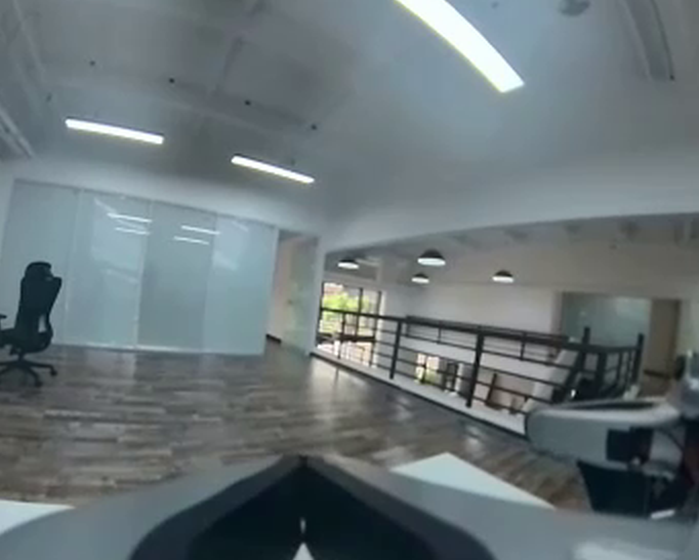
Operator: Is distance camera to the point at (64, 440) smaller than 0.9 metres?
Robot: No
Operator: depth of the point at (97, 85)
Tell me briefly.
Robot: Roughly 2.71 metres.
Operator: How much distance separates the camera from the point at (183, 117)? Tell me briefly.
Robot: I'd say 3.70 metres.
